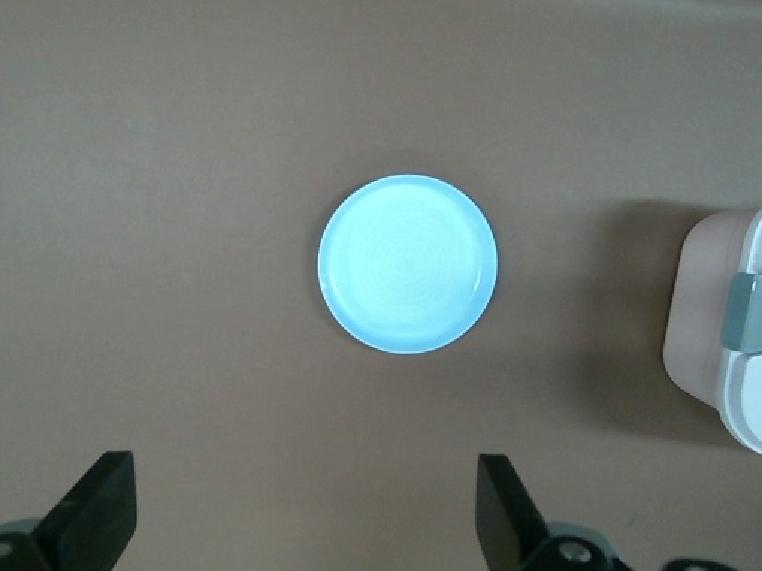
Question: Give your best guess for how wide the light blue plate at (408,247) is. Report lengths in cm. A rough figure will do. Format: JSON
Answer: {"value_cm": 19}

